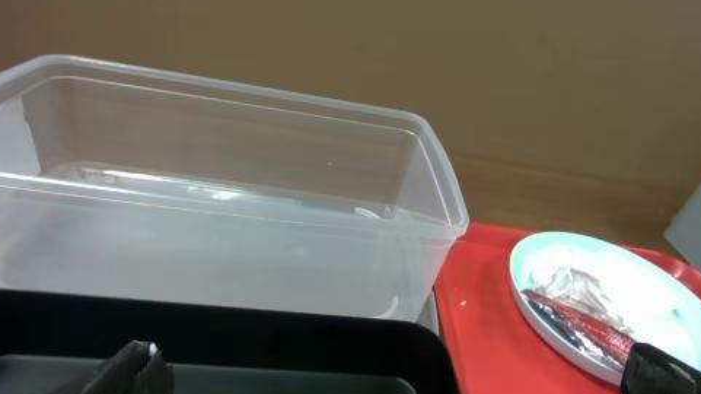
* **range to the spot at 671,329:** 15 in
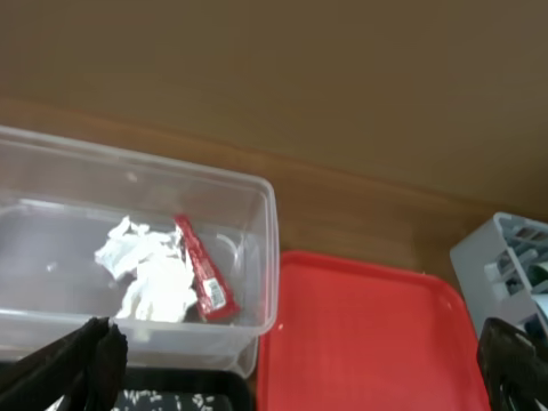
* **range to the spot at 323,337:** 17 in
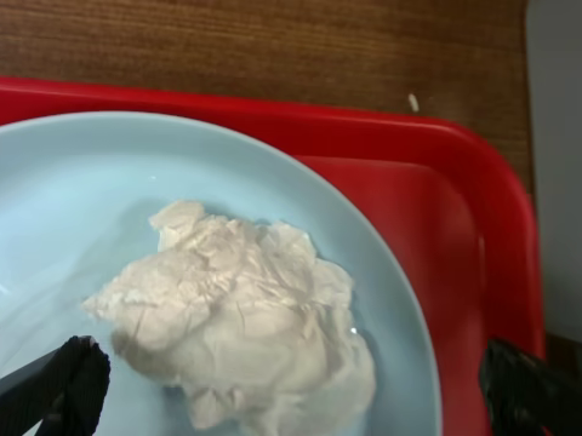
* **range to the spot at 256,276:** 4 in
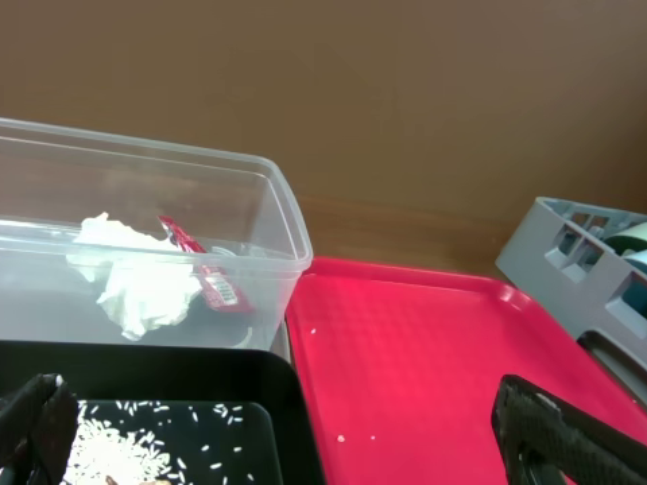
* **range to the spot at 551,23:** 24 in
